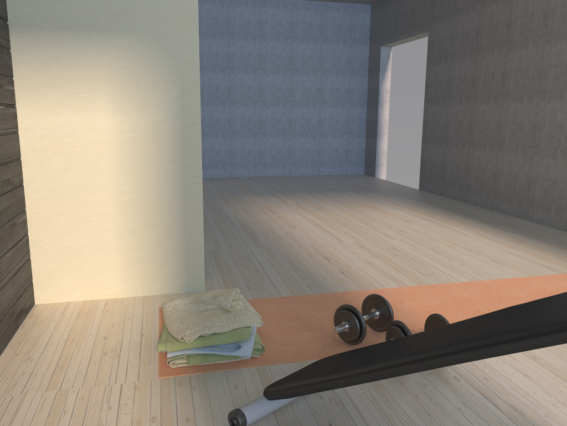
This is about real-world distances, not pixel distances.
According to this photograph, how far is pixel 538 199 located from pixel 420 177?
7.14 feet

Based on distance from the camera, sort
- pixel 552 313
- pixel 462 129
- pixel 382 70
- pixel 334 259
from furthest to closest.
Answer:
pixel 382 70 > pixel 462 129 > pixel 334 259 > pixel 552 313

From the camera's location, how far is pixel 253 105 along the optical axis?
7.85 m

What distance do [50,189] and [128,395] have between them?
1.23 meters

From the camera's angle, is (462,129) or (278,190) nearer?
(462,129)

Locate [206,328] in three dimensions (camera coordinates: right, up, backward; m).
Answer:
(-0.30, -0.45, -1.90)

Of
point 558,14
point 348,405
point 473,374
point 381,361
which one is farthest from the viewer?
point 558,14

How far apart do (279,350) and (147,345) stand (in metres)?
0.57

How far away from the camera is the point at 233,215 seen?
4.89 meters

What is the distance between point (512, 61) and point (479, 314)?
3.37m

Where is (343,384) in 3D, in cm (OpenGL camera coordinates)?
(15, -44, -128)

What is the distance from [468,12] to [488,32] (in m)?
0.46

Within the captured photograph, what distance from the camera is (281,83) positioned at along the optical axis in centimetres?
789

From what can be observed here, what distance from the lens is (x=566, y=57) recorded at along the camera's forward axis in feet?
13.8

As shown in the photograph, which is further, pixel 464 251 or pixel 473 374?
pixel 464 251

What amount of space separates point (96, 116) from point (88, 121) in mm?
48

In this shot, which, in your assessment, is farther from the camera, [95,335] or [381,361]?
[95,335]

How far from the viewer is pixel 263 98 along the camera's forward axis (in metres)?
7.87

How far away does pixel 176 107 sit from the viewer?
2.55m

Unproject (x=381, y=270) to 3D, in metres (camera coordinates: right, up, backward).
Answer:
(0.63, -0.37, -3.16)

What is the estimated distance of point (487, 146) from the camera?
5.28 meters

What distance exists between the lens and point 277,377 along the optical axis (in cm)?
186

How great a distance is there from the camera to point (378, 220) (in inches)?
185
